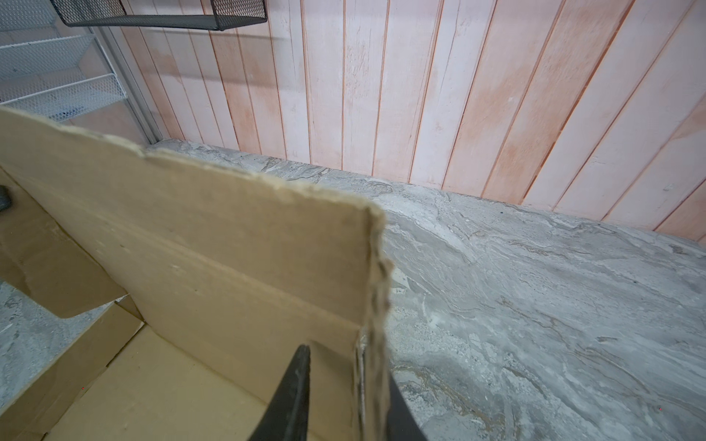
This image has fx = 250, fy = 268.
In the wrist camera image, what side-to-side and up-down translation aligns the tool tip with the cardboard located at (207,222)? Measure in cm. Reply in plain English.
3.7cm left and 5.2cm up in the tool frame.
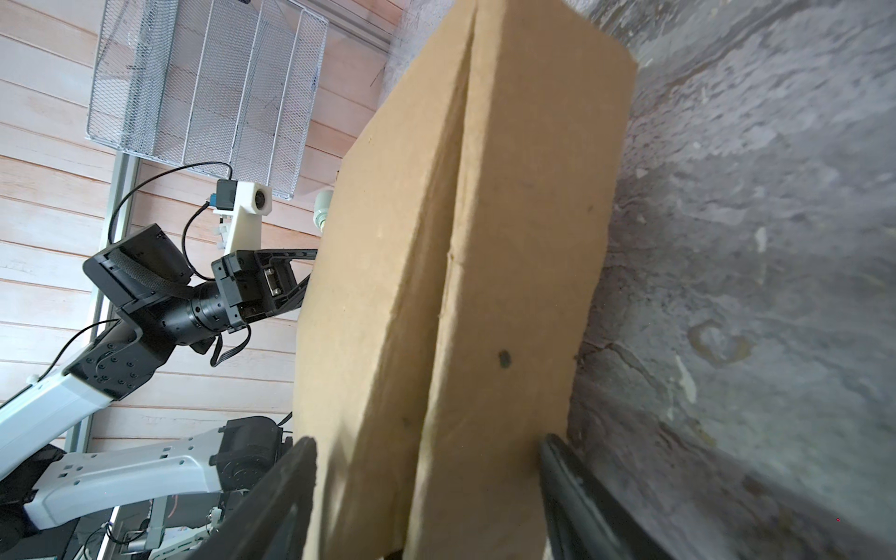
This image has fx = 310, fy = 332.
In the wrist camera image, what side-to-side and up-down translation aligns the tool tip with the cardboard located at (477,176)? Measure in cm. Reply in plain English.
1.4cm right and 7.3cm up in the tool frame.
